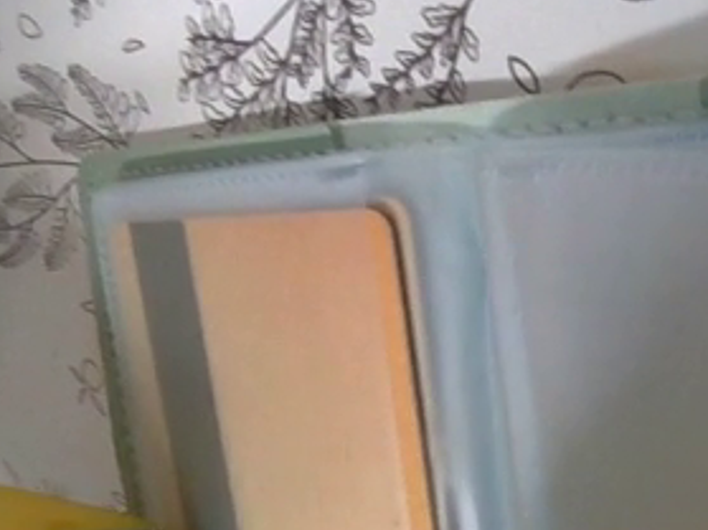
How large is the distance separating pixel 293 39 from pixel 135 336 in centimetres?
5.2

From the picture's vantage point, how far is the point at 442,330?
10.3 centimetres

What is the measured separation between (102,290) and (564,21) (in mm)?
95

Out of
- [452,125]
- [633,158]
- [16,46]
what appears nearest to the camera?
[633,158]

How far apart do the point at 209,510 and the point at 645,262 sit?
7.9cm

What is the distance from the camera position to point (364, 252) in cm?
10.6

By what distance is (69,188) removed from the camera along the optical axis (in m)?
0.166

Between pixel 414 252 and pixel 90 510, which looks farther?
pixel 90 510

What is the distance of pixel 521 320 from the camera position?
0.098 m

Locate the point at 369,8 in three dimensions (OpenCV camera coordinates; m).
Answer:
(0.002, -0.029, 0.111)

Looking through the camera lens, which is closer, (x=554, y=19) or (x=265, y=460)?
(x=554, y=19)

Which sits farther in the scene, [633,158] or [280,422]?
[280,422]

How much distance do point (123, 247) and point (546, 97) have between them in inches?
2.96

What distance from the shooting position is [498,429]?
0.104 meters

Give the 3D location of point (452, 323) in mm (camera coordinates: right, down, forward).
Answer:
(10, 6, 103)

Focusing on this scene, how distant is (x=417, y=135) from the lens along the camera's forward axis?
0.109 metres

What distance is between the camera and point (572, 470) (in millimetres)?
97

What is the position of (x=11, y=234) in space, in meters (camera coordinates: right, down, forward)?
(-0.061, -0.005, 0.183)

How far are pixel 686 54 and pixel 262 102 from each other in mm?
59

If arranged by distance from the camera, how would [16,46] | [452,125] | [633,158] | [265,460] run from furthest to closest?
[16,46] > [265,460] > [452,125] > [633,158]

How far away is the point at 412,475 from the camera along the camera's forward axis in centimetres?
10.8

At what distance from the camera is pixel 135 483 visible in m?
0.165

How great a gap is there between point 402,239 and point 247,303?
0.091ft
